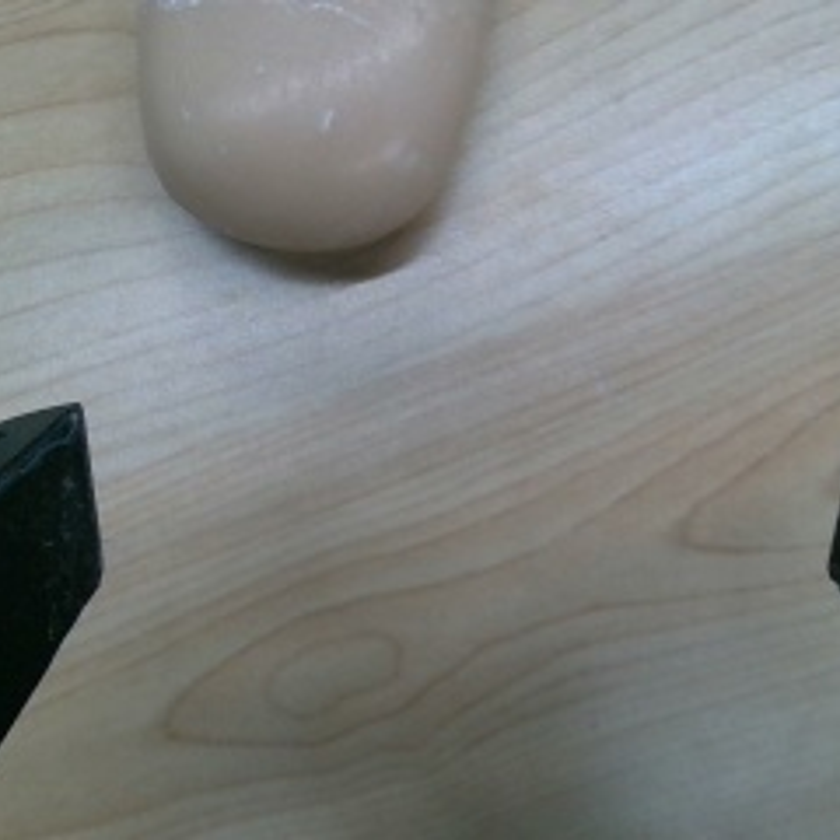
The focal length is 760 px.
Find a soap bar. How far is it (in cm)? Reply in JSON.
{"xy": [306, 96], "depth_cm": 11.5}
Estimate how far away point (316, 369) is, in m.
0.137
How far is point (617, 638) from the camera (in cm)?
13.3
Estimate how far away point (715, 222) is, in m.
0.136
